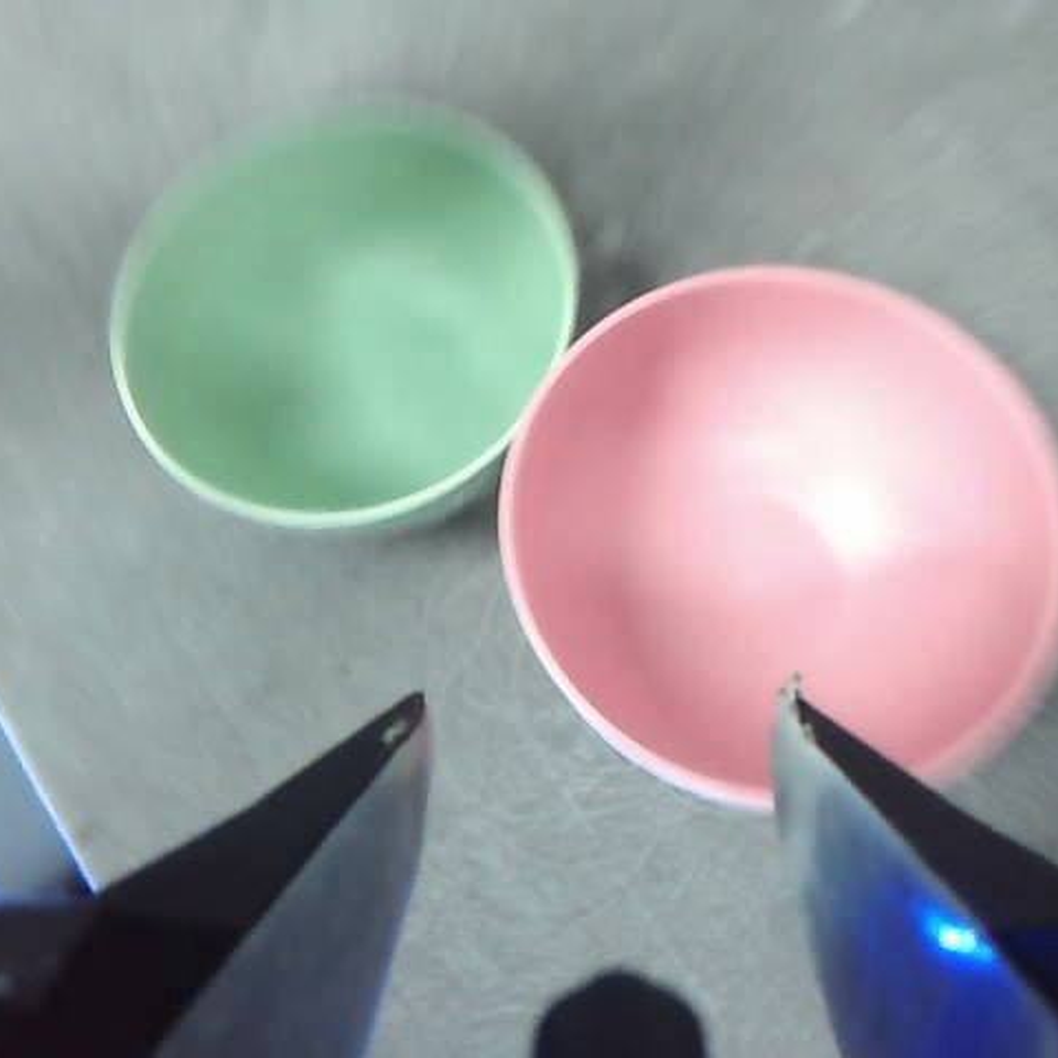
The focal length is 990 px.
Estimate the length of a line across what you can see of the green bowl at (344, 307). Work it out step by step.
True size: about 14.9 cm
Opposite edges: (113, 316), (574, 316)
Apparent size = 574 - 113 = 461 px
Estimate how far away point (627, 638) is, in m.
0.316
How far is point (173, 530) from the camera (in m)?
0.377
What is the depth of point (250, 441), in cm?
35.2
